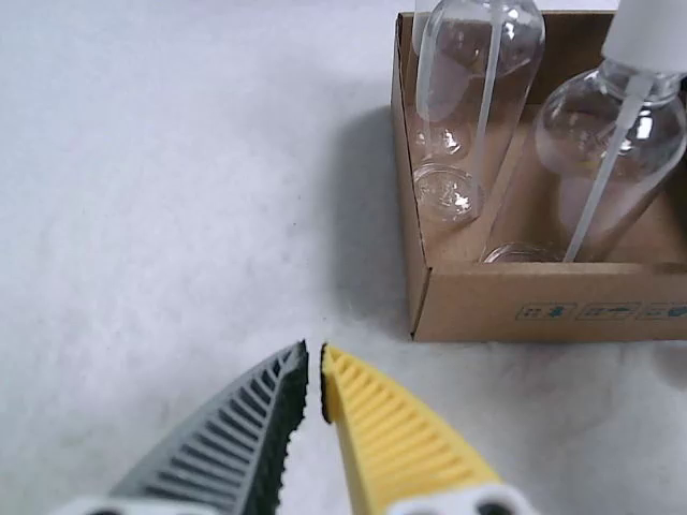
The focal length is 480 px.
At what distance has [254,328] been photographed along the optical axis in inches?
10.19

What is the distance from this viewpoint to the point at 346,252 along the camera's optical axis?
282mm

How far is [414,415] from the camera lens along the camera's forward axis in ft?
0.358

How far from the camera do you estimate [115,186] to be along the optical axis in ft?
1.046

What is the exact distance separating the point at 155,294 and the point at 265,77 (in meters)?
0.193

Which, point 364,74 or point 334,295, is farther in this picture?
point 364,74

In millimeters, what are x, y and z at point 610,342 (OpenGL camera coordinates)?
(139, -44, -255)

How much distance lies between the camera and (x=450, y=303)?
0.221 metres

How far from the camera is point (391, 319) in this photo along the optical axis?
0.860 ft

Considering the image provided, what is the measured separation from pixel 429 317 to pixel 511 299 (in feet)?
0.126

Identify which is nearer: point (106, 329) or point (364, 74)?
point (106, 329)

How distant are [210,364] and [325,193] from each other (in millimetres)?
125

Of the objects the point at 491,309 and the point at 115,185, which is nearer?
the point at 491,309

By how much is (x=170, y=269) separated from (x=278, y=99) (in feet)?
0.506

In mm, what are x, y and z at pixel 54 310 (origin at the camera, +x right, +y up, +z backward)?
(-163, -29, -271)

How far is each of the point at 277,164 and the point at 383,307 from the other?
0.124 metres

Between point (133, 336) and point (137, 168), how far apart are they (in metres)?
0.124

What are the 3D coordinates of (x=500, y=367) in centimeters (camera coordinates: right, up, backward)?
(7.9, -5.6, -24.8)

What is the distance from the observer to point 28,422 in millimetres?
239

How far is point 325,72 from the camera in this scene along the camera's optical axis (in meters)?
0.370

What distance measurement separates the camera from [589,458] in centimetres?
22.3
